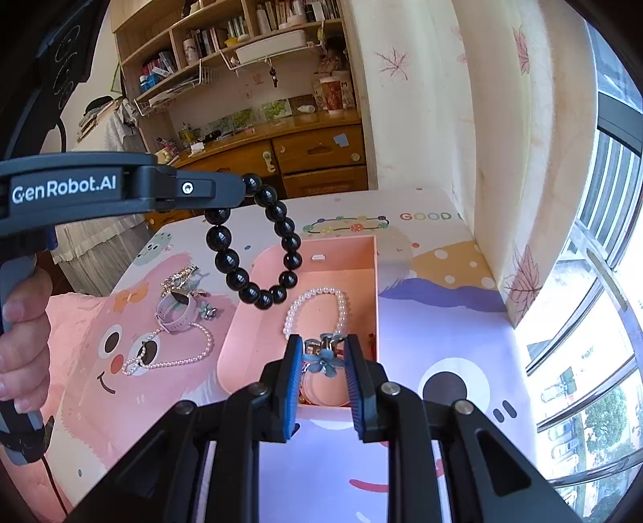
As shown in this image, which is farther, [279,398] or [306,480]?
[306,480]

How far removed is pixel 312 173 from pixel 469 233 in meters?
0.715

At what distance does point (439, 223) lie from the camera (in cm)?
32.9

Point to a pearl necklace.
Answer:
(177, 358)

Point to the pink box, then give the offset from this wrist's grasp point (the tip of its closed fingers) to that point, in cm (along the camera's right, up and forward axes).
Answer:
(362,249), offset (4.2, 6.7, 13.8)

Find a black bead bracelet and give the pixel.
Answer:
(257, 245)

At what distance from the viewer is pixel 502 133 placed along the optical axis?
14.6 centimetres

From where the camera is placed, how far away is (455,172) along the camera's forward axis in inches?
11.95

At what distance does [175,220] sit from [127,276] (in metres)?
0.800

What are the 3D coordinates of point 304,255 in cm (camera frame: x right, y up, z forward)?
(-2.1, 2.5, 28.3)

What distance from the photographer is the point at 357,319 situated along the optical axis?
240 mm

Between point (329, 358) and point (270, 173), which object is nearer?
point (329, 358)

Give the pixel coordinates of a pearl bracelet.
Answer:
(318, 309)

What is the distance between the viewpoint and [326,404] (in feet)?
0.604

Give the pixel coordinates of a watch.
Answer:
[177, 314]

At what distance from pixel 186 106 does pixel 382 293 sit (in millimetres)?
1621

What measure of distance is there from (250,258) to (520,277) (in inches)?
13.35

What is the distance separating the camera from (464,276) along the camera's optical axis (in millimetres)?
252

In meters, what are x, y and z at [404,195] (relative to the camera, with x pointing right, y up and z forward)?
(0.144, 0.145, 0.403)

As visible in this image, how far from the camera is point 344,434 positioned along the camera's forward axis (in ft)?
0.544

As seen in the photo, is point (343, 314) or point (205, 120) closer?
point (343, 314)

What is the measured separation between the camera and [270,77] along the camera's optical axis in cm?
99.2

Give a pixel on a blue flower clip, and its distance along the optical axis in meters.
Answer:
[324, 358], 0.119 meters
